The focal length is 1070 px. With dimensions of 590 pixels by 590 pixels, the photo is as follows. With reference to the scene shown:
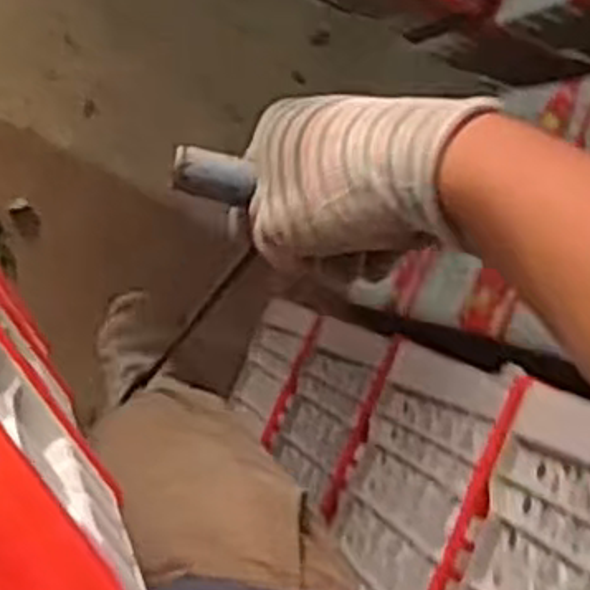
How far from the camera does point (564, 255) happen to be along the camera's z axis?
14.33 inches

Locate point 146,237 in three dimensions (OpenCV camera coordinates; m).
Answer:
(-0.206, -0.080, 1.463)

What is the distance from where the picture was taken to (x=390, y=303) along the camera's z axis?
4.405ft

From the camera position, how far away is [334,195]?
16.67 inches

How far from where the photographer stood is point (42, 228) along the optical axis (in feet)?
4.55

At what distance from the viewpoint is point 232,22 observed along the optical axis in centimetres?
144.1

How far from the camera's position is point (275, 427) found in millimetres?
1224

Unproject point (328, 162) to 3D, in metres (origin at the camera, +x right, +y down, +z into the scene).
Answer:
(0.012, -0.052, 0.424)

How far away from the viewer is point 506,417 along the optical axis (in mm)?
778

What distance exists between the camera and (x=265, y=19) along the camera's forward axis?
1.46 metres

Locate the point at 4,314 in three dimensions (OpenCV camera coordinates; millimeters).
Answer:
(-184, 13, 662)

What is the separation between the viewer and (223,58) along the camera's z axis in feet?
4.77
